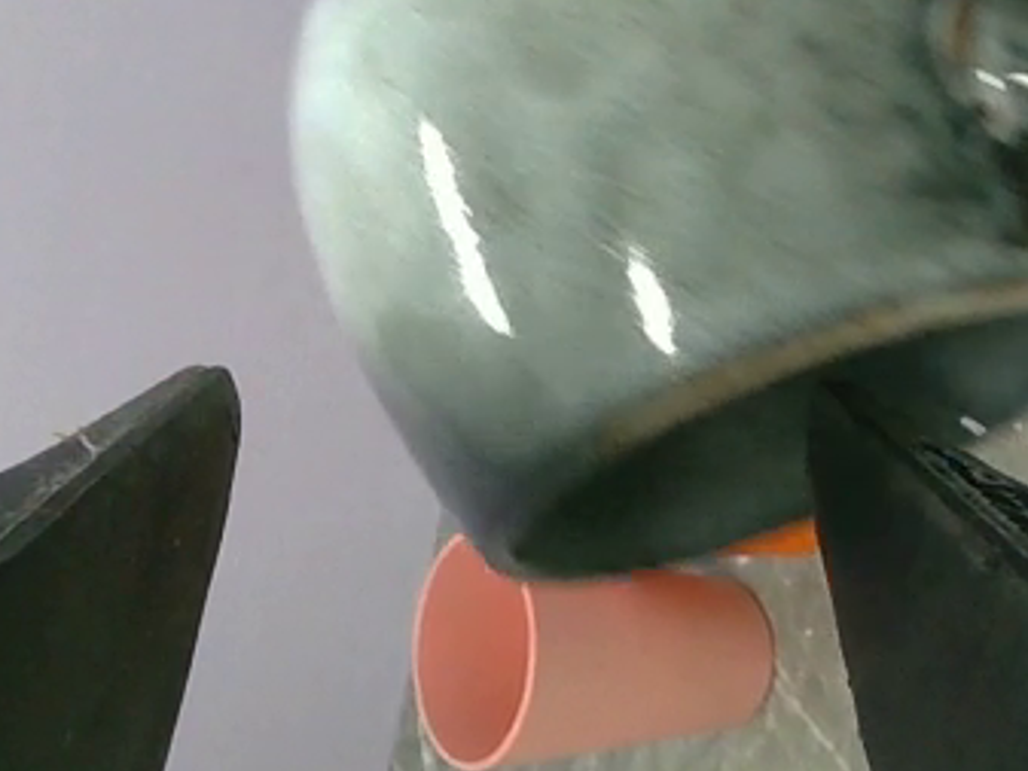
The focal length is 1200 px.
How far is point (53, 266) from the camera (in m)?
0.617
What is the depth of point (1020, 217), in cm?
12.0
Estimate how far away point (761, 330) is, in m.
0.117
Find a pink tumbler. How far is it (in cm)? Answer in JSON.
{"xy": [596, 653], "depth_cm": 42.9}
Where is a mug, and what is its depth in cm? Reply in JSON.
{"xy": [657, 132], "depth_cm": 12.1}
